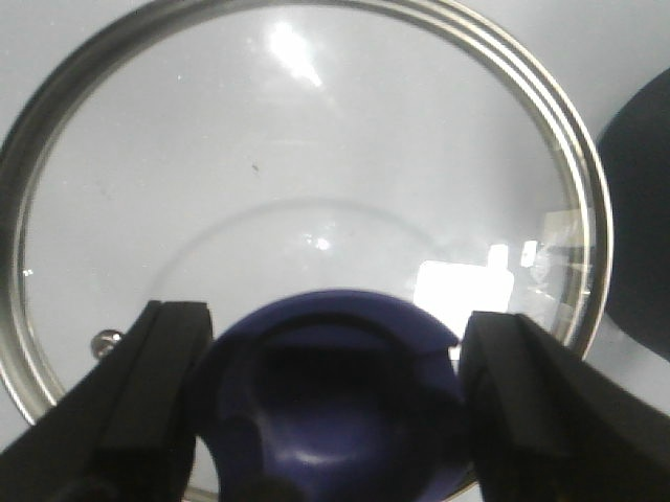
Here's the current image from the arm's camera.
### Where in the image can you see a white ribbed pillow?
No white ribbed pillow in view, so I can't say.

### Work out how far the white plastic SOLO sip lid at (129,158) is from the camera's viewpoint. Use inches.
I don't see any white plastic SOLO sip lid in this image.

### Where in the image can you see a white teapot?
No white teapot in view, so I can't say.

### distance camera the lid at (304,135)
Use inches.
9.7 inches.

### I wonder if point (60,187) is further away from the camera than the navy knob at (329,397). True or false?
True.

